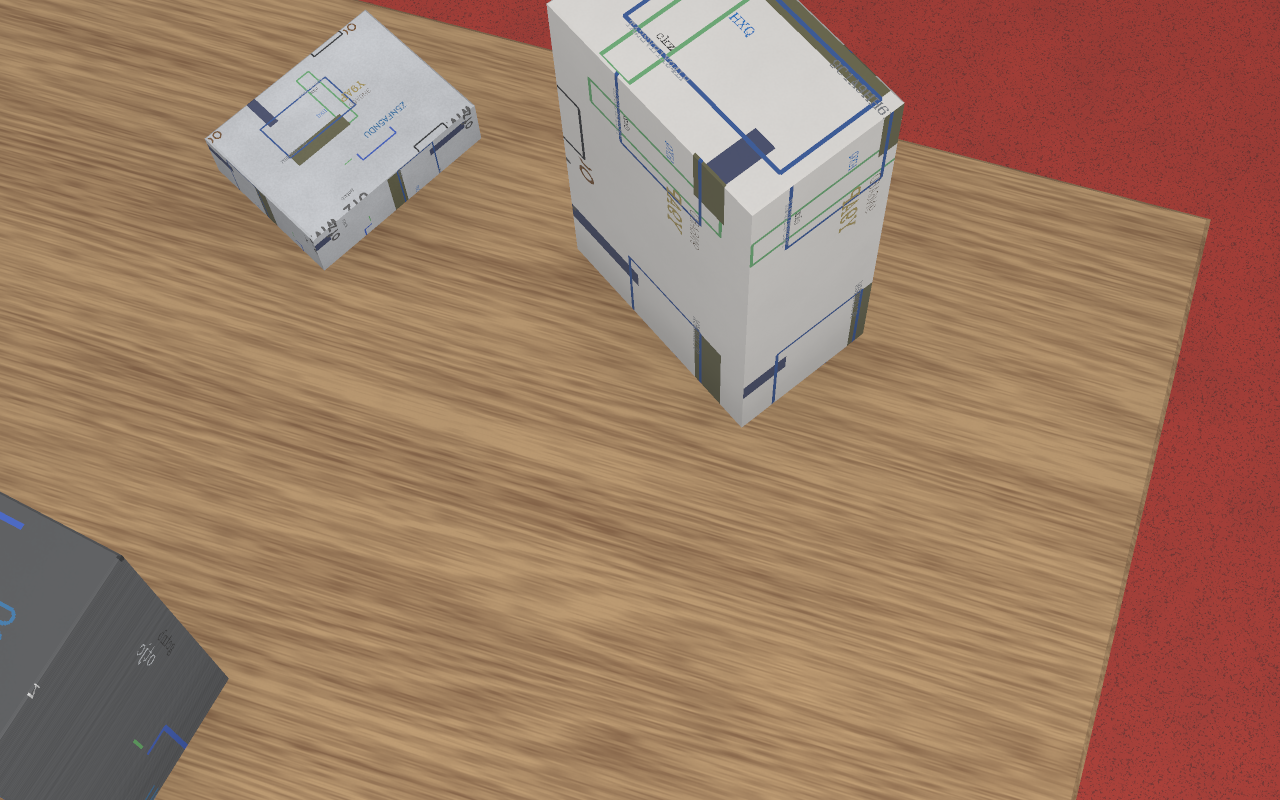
Question: Can you tell how far the box seen at x=727, y=179 is from the camera (cm)? No need to be exact.
Answer: 57

Question: Can you tell how far pixel x=212, y=45 is from the camera (cm)? No need to be exact.
Answer: 80

Question: Can you tell how far pixel x=1212, y=566 is from the camera (cm)? No need to be exact.
Answer: 134

Question: Can you tell how far pixel x=891, y=213 is from the camera (cm)? No need to be exact.
Answer: 76

Question: Can you tell how far pixel x=563, y=305 is from the camera (cm)? No need to be exact.
Answer: 74

Question: Can you tell how far pixel x=898, y=349 is from the camera (cm)? No need to be exact.
Answer: 73

Question: How far is pixel x=578, y=156 from me, looking through this camera (cm)? No need to be exact.
Answer: 68

Question: If I'm looking through this camera, how far away is pixel x=462, y=216 (cm)? No need to be exact.
Answer: 76

